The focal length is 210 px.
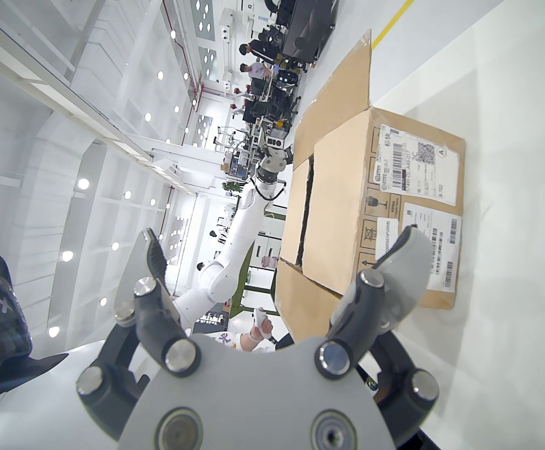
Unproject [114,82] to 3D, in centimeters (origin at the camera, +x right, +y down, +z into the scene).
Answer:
(-330.6, -289.3, 421.3)

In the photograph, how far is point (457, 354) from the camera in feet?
0.739

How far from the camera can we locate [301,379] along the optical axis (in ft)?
0.171

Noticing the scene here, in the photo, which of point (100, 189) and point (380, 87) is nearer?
point (380, 87)

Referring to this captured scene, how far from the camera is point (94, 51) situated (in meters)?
3.589

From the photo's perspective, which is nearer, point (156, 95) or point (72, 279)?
point (72, 279)

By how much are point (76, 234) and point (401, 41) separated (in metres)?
6.140

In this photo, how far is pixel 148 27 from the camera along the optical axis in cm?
436.6

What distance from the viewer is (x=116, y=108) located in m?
4.381

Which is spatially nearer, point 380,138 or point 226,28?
point 380,138

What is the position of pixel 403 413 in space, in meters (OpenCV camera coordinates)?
(0.041, 0.059, 0.054)

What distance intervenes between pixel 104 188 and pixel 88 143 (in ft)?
3.582

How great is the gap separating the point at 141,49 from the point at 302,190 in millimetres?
6178

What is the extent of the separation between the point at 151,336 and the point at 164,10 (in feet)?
23.962

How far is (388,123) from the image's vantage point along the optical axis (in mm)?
245

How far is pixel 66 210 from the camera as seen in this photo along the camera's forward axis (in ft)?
12.967

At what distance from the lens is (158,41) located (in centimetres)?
500.0
